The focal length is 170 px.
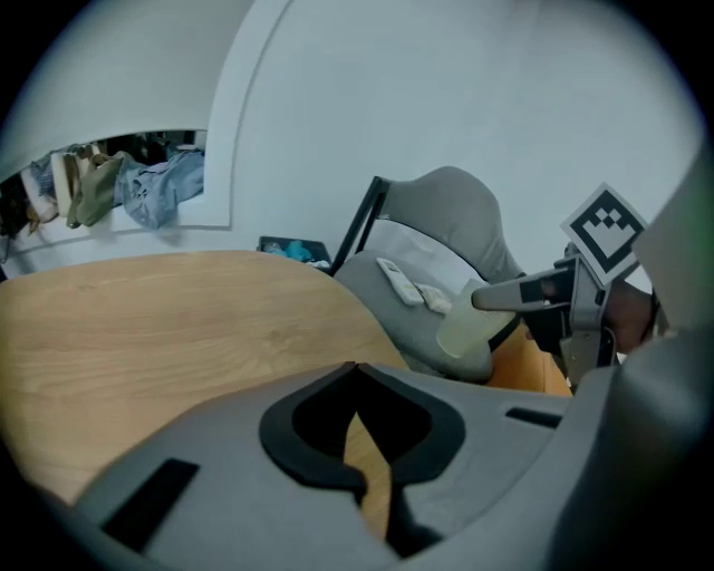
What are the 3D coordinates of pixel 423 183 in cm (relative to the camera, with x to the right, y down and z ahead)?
(21.1, -32.3, 48.2)

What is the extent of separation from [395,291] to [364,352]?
174 millimetres

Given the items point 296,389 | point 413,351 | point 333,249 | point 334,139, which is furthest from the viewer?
point 333,249

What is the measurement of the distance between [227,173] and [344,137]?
0.431 metres

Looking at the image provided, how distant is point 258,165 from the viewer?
1.500 feet

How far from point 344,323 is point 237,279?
168mm

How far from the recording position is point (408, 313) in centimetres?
31.4

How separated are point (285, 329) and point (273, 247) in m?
0.478

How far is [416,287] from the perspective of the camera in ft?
1.334

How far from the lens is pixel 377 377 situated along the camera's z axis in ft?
0.282

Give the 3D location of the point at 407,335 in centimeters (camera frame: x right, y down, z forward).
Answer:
(8.4, 8.8, 27.4)

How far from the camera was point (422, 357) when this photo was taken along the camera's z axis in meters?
0.264

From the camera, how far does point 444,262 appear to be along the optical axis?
0.885 meters

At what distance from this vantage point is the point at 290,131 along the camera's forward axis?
42.4 cm

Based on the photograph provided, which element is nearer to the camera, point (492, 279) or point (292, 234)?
point (492, 279)

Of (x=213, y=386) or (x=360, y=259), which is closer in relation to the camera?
(x=213, y=386)

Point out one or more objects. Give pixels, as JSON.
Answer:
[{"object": "cup", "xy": [474, 326]}]

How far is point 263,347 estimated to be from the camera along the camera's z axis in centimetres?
16.7
